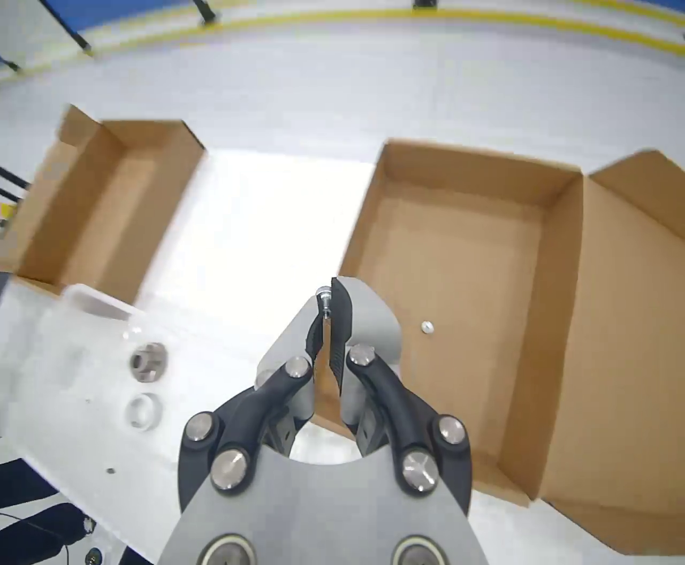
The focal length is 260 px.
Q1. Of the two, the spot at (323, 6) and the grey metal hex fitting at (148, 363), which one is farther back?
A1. The spot at (323, 6)

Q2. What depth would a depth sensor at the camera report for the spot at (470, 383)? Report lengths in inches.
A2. 10.8 in

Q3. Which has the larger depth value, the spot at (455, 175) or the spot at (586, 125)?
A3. The spot at (586, 125)

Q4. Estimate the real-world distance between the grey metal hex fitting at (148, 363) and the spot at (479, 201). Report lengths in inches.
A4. 19.2 in

